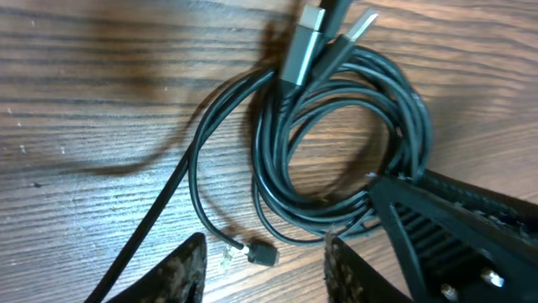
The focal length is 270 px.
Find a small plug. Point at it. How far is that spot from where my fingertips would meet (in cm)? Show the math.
Where the fingertips would meet: at (267, 248), depth ~ 9.5 cm
Small plug: at (262, 255), depth ~ 17.4 cm
Forward = object depth - fingertip depth = 17.4 - 9.5 = 7.9 cm
Right of the fingertips ~ -0.4 cm
Down from the fingertips ~ 3.2 cm
Total distance = sqrt(forward**2 + right**2 + down**2) = sqrt(7.9**2 + (-0.4)**2 + 3.2**2) = 8.5 cm
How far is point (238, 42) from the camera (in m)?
0.12
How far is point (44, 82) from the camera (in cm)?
10.0
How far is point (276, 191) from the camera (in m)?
0.15
